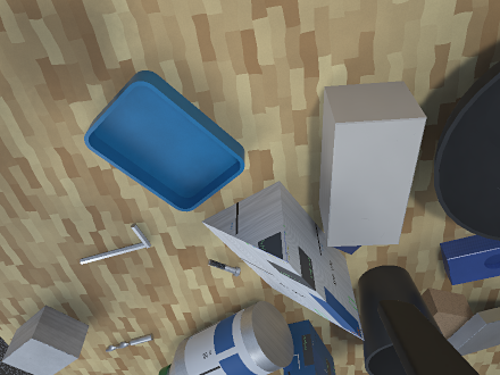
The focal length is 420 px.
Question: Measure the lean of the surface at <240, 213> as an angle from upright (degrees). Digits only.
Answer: 0

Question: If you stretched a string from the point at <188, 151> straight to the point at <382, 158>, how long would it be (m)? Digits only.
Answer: 0.142

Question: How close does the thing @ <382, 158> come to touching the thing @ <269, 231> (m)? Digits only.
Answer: 0.014

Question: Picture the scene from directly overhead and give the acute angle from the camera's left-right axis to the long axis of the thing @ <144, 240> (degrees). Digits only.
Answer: 21

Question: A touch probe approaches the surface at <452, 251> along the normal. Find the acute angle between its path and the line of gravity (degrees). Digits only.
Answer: 89

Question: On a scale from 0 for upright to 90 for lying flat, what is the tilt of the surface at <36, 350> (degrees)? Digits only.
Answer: 90

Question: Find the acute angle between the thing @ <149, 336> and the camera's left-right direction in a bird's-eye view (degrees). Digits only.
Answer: 26

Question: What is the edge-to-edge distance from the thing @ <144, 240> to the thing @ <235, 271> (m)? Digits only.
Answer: 0.056

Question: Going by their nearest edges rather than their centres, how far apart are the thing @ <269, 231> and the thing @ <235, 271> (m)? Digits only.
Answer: 0.007

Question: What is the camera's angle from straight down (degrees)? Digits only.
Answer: 40

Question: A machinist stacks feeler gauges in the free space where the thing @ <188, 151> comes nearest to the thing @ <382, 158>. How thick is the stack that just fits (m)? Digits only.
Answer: 0.059

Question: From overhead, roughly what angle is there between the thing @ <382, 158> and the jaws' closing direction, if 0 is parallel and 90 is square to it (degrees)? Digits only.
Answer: 84

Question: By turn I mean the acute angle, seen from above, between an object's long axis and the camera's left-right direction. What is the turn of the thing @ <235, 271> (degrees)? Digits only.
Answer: 28

